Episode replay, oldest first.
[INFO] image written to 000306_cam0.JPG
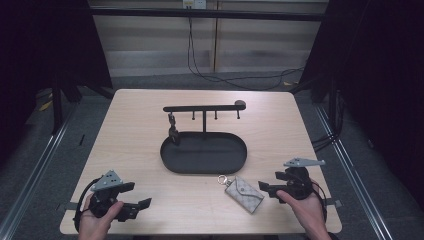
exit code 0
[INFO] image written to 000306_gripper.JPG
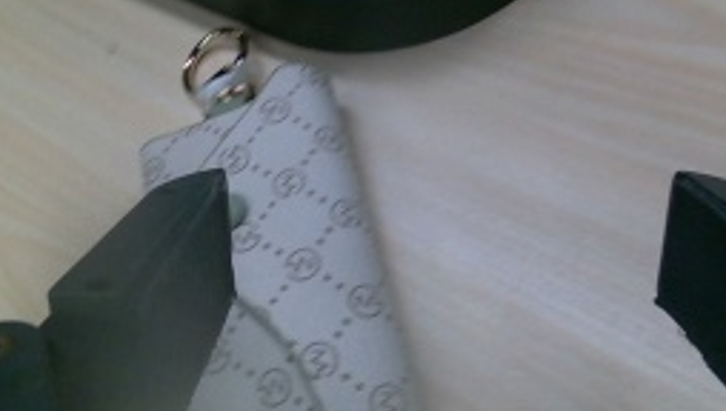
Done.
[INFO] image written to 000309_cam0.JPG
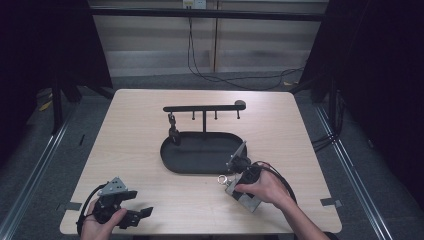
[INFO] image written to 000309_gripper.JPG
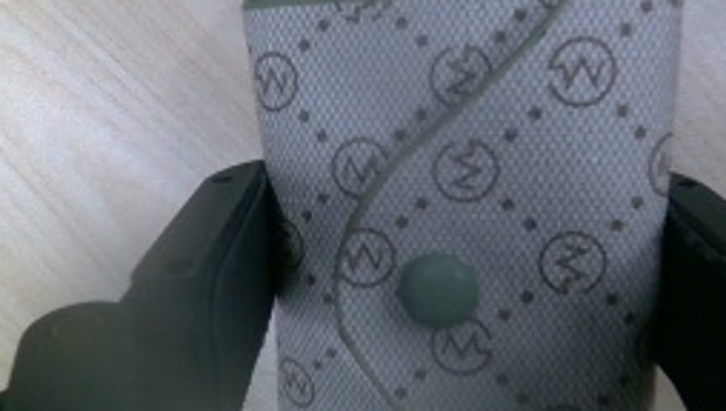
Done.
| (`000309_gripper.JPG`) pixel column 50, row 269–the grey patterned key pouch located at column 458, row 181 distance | 99 mm |
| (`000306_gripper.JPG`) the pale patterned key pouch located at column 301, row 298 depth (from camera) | 151 mm |
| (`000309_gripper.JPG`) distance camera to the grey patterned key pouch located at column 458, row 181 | 71 mm |
